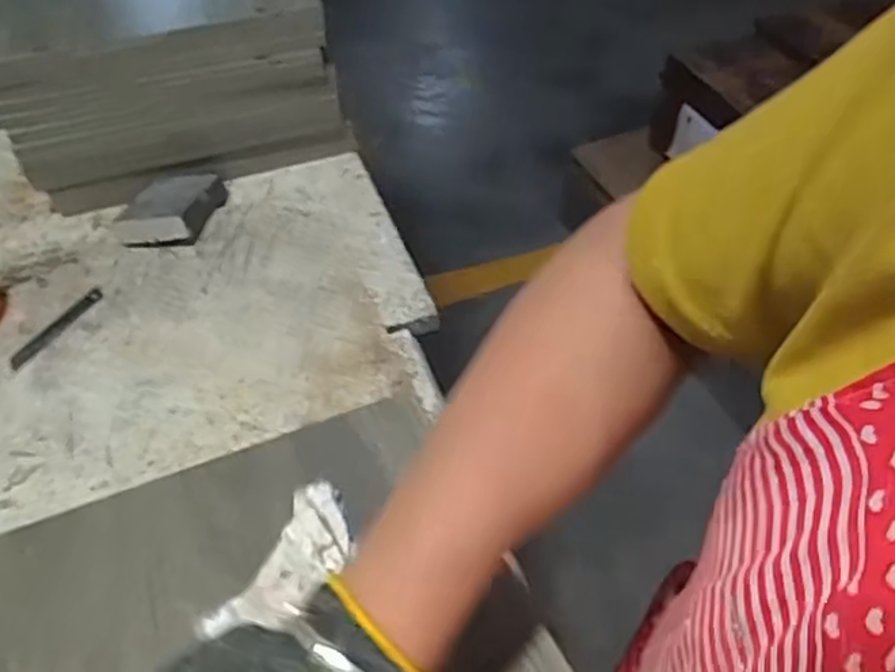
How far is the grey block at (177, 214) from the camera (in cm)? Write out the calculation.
Edge pixels: (119, 213), (222, 205)
True size: about 9.7 cm
Size in pixels = sqrt((222 - 119)^2 + (213 - 205)^2) = 103 px
Focal length: about 780 px
Distance from the camera = focal length * true size / size in pixels = 780 * 9.7 / 103 = 73.5 cm
